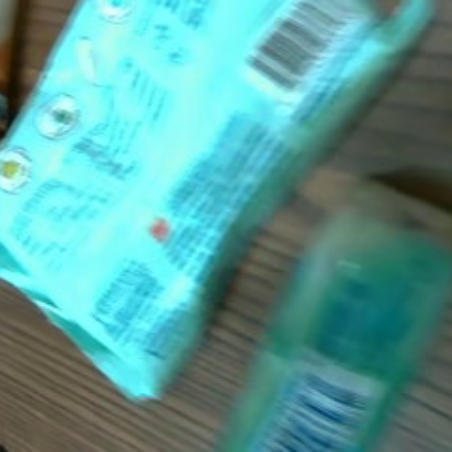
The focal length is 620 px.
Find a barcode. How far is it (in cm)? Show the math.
Pixel: (318, 21)
Edge pixels: (281, 18), (324, 56)
Size in the image = √((324 - 281)² + (56 - 18)²) = 57 px
Real size ≈ 1.3 cm
Distance from the camera = focal length · real size / size in the image = 620 · 1.3 / 57 = 14.1 cm
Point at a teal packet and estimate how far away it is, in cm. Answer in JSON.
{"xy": [229, 48], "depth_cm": 13.7}
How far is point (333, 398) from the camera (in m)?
0.11
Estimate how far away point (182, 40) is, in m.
0.14
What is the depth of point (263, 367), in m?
0.12
